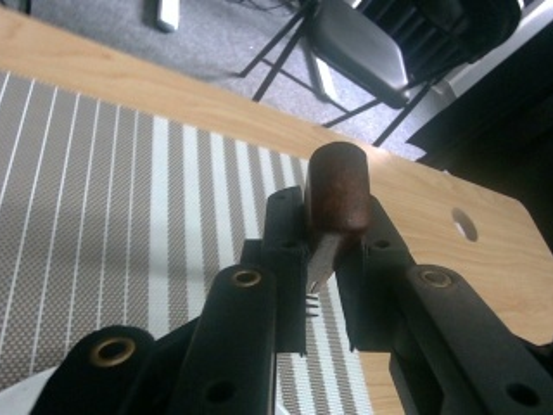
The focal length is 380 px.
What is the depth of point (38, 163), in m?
0.213
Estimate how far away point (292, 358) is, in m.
0.240
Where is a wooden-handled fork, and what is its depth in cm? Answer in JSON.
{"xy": [336, 196], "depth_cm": 8.3}
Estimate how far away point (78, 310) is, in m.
0.186
